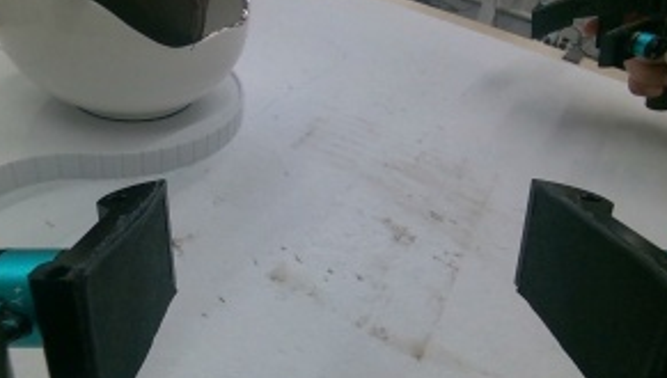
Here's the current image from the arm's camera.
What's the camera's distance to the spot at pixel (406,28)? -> 569 mm.
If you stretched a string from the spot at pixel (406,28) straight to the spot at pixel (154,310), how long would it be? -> 532 mm.
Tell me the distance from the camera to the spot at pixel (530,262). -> 104 mm.
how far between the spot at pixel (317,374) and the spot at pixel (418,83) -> 316 mm.
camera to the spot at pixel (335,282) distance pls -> 231 mm.
